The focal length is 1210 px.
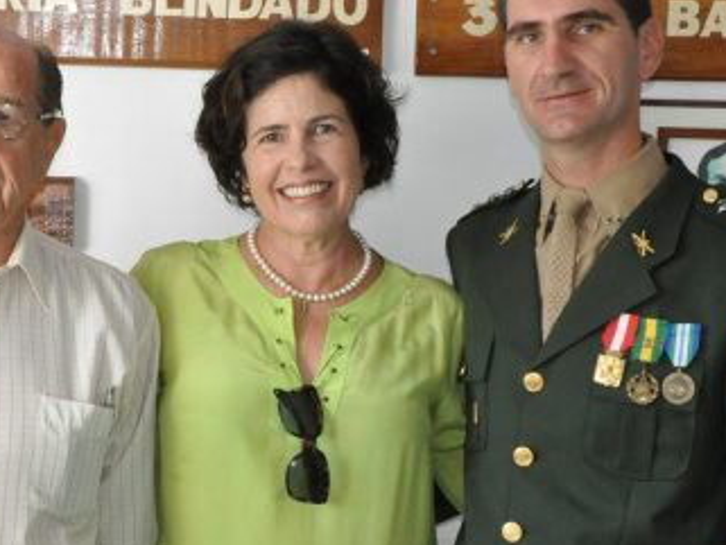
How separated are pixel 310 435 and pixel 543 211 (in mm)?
436

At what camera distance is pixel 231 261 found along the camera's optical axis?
1736 mm

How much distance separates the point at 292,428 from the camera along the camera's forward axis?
5.17 feet

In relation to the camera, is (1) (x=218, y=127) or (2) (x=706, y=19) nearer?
(1) (x=218, y=127)

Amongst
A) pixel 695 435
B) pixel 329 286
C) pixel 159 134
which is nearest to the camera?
pixel 695 435

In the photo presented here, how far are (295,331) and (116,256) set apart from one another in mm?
640

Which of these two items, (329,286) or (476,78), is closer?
(329,286)

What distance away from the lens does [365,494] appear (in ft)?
5.26

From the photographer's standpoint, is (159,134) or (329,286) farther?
(159,134)

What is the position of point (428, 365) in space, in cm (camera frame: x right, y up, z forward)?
(9, -13, 168)

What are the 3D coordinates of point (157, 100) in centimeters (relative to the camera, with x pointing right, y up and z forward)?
(-37, 31, 219)

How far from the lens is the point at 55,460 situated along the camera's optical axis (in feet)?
4.85

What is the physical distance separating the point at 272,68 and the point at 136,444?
56 centimetres

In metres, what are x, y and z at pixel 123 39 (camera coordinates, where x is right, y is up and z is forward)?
(-0.43, 0.42, 2.17)

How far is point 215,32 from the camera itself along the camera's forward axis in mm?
2184

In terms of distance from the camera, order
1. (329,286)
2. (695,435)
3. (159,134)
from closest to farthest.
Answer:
1. (695,435)
2. (329,286)
3. (159,134)

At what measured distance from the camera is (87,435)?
1.52 m

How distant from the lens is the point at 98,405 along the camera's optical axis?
155 centimetres

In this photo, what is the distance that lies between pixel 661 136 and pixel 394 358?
87cm

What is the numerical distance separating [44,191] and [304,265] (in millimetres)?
659

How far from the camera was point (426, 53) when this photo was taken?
2230 millimetres

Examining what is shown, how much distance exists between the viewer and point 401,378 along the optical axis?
1654 mm

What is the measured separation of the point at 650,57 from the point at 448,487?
65cm
